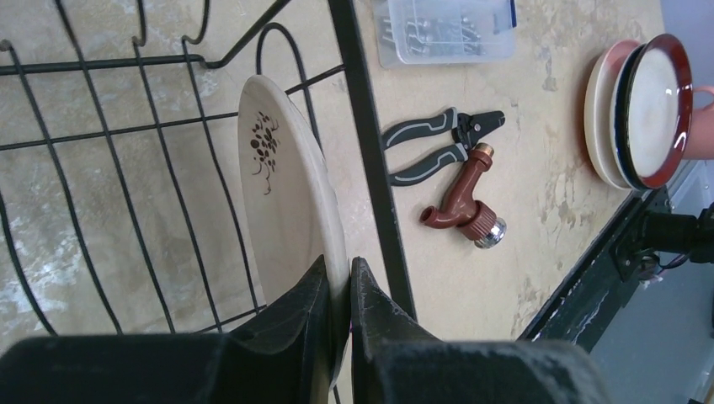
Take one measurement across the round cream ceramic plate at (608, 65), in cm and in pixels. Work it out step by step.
Actual size ≈ 17.9 cm
Opposite edges: (604, 181), (614, 45)
Size in the image = √((614 - 604)² + (181 - 45)²) = 136 px
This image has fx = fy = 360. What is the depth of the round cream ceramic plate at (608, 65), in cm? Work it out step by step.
Depth = focal length · actual size / size in the image = 360 · 17.9 / 136 = 47.4 cm
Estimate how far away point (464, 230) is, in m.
0.36
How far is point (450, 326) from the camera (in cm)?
39.0
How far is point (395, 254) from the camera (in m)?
0.16
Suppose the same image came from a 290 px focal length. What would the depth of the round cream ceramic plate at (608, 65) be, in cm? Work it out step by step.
Depth = focal length · actual size / size in the image = 290 · 17.9 / 136 = 38.2 cm
